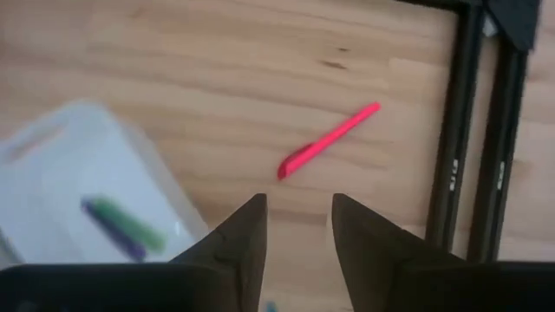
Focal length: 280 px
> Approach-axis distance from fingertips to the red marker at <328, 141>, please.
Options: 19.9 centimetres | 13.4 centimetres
19.9 centimetres
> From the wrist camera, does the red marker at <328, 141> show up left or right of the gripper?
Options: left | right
right
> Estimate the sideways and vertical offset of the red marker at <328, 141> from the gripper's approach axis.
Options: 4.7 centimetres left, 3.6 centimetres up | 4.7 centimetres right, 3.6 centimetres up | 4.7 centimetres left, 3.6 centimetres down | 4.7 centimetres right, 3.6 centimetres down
4.7 centimetres right, 3.6 centimetres down
